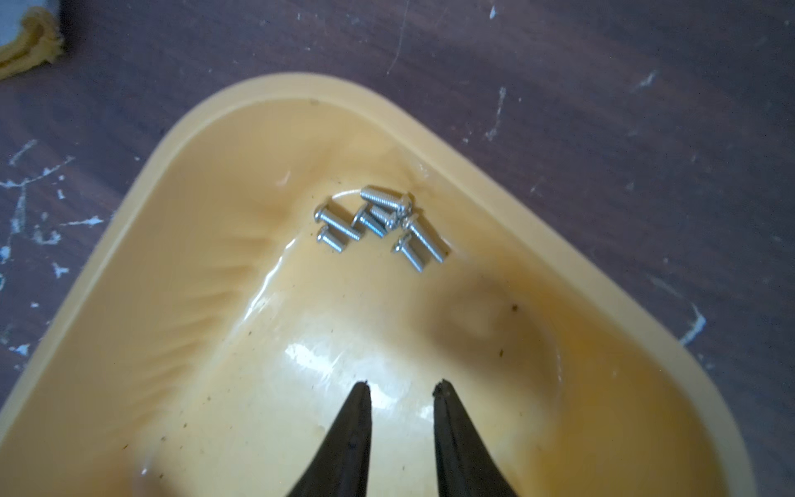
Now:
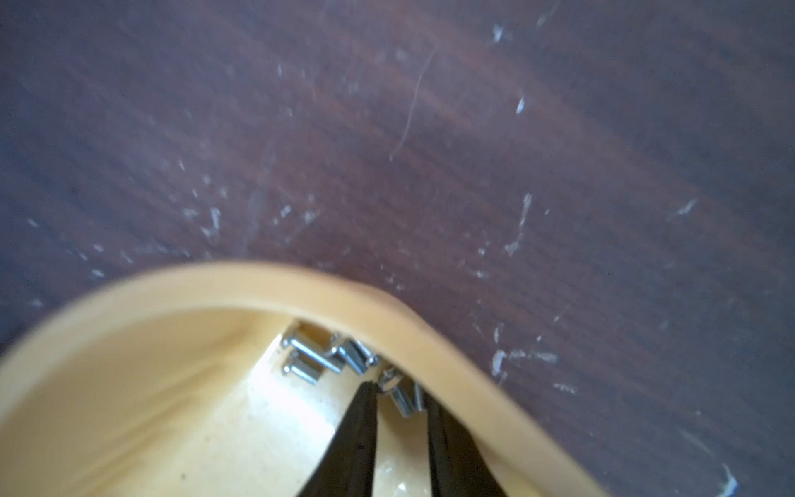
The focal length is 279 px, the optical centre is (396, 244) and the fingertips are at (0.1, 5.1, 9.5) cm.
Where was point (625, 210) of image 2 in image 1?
[589, 89]
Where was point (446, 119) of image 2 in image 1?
[430, 33]
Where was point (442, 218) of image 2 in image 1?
[431, 116]
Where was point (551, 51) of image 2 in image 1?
out of view
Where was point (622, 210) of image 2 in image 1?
[587, 89]
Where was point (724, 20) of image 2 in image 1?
out of view
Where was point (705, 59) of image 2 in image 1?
out of view
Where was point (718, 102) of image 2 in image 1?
out of view
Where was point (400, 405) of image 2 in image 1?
[413, 260]
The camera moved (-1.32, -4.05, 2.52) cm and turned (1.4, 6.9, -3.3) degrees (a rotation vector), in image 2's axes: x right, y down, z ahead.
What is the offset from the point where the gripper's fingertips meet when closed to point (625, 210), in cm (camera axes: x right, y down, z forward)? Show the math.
Match in image 1: (589, 89)
Lens distortion: small, but non-square pixels can throw off triangulation
Depth ≈ 9.8 cm
Right of the camera = (x - centre x) · depth / focal length = (625 - 396) · 9.8 / 279 = 8.0 cm
Down from the camera = (y - centre y) · depth / focal length = (210 - 244) · 9.8 / 279 = -1.2 cm
Offset = (right, down, depth) - fingertips = (8.0, -1.2, 9.8) - (0.1, 5.1, 9.5) = (7.9, -6.3, 0.3) cm
Would the fingertips close on that exact spot? no
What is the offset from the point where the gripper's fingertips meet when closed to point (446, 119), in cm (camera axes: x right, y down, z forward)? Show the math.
Match in image 1: (430, 33)
Lens distortion: small, but non-square pixels can throw off triangulation
Depth ≈ 10.1 cm
Right of the camera ≈ 1.8 cm
Down from the camera ≈ -4.2 cm
Offset = (right, down, depth) - fingertips = (1.8, -4.2, 10.1) - (0.1, 5.1, 9.5) = (1.7, -9.3, 0.6) cm
Would the fingertips close on that exact spot? no
